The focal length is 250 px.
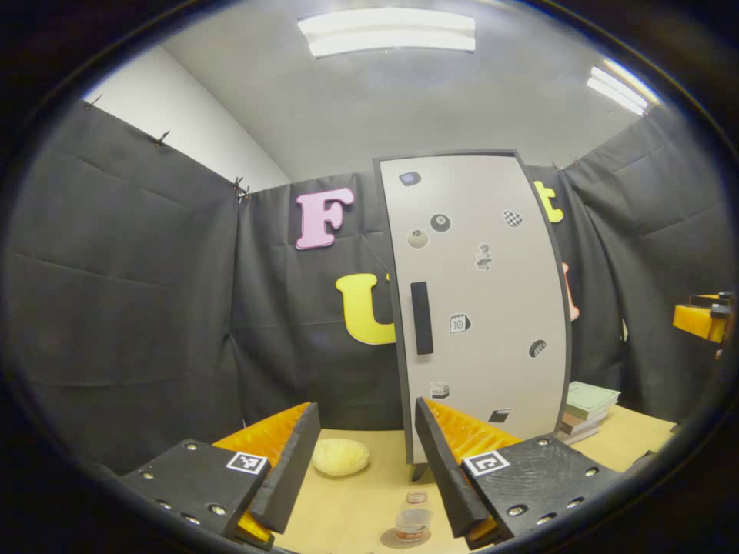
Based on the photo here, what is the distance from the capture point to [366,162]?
8.820 feet

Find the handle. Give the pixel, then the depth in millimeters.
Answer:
(422, 318), 473 millimeters

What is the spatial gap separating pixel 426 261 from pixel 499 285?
0.166 m

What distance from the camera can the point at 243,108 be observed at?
1.554 m

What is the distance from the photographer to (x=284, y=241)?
3.699 feet

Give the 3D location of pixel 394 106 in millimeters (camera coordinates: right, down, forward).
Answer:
(238, -1810, 1773)

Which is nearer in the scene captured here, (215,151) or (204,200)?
(204,200)

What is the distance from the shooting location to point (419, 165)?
579 mm

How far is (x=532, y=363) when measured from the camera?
40.6 centimetres

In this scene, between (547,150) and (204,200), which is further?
(547,150)

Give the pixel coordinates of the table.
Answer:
[353, 508]

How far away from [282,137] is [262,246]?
1.852 meters

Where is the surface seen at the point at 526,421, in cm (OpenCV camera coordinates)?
(35.8, 36.9, 37.9)

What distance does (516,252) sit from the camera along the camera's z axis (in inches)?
18.35

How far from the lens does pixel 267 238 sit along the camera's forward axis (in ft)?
3.737

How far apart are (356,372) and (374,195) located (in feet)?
3.079

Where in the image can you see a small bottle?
(413, 523)

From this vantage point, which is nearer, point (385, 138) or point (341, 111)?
point (341, 111)

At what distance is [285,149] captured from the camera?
2326 mm

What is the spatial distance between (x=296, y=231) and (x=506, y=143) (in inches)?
101.81
